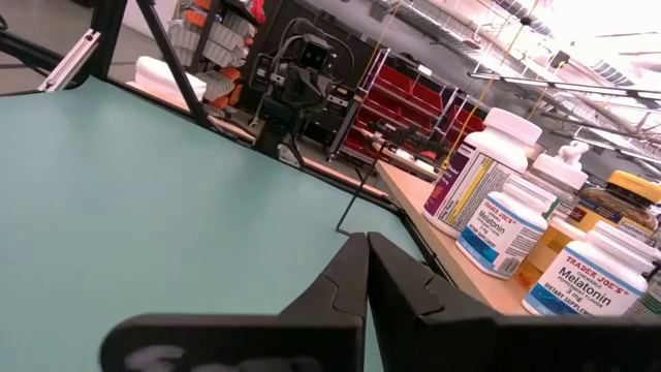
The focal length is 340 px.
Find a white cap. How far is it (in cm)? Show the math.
Location: (501, 119)
Opposite edges: (488, 113), (538, 137)
Span in pixels = √((538 − 488)² + (137 − 113)²) = 55 px
Real span ≈ 5.0 cm
Distance = focal length × real span / span in pixels = 340 × 5.0 / 55 = 30.9 cm
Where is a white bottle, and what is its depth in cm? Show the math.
Location: (506, 227)
Opposite edges: (478, 266), (534, 186)
Span in pixels = √((534 − 478)² + (266 − 186)²) = 98 px
Real span ≈ 8.0 cm
Distance = focal length × real span / span in pixels = 340 × 8.0 / 98 = 27.8 cm
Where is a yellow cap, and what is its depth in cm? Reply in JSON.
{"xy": [623, 179], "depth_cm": 33.7}
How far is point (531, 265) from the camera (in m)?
0.29
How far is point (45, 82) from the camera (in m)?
0.55
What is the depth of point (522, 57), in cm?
445.3
